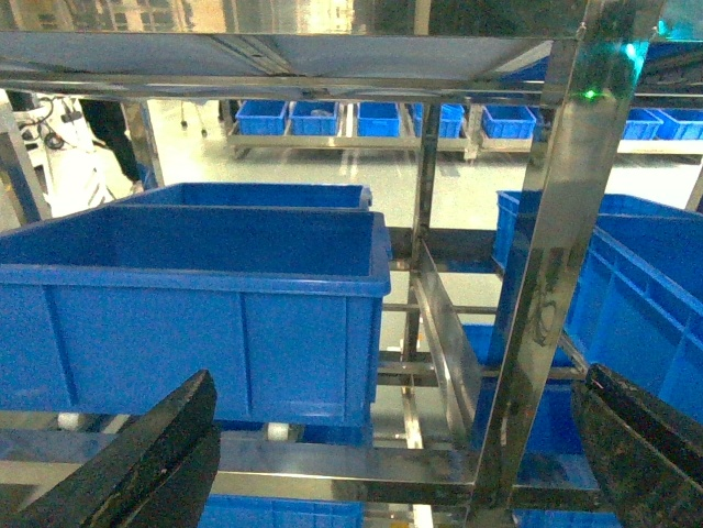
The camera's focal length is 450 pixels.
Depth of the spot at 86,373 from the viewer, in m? From the viewpoint of this photo, the spot at 86,373 is 0.462 m away.
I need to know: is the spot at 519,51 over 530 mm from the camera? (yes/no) no
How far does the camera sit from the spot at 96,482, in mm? The range from the camera to the spot at 96,482 is 66 mm.
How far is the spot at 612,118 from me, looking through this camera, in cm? The spot at 612,118 lies at roughly 24.7 cm from the camera.
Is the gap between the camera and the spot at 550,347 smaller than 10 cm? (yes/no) no
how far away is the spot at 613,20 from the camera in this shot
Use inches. From the viewpoint of this photo, the spot at 613,20 is 8.7 in away.
